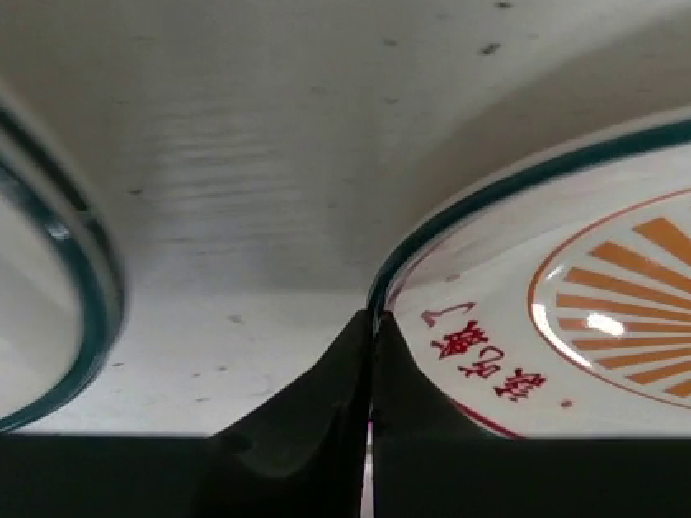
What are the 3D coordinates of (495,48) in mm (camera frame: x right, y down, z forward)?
(22, -30, 91)

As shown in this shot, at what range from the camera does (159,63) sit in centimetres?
8.9

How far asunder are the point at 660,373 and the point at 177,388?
0.142m

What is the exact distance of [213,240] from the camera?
0.428ft

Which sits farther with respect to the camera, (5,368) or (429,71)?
(5,368)

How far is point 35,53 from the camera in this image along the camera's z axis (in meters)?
0.086

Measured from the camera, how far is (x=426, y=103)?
0.329 ft

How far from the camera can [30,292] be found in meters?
0.139

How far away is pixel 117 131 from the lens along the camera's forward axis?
100 mm

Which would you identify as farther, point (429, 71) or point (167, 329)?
point (167, 329)

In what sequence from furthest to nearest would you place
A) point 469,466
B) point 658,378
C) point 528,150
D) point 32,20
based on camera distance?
point 658,378, point 528,150, point 32,20, point 469,466

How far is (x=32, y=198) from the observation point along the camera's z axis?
110 millimetres

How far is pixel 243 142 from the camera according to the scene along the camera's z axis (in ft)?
0.345

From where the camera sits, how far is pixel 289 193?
11.9cm

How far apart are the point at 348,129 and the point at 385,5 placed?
25mm

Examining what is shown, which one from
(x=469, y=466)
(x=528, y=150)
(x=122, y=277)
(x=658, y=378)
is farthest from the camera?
(x=658, y=378)

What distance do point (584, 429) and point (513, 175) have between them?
11.3cm

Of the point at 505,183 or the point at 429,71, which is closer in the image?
the point at 429,71

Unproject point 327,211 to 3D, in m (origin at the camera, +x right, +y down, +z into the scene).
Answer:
(-0.003, -0.009, 0.126)

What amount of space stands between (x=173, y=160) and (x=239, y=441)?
5.1 cm

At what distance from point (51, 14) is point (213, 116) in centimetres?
2.6

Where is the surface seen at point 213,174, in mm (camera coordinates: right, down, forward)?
(-22, -14, 112)

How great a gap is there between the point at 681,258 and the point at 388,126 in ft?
0.213
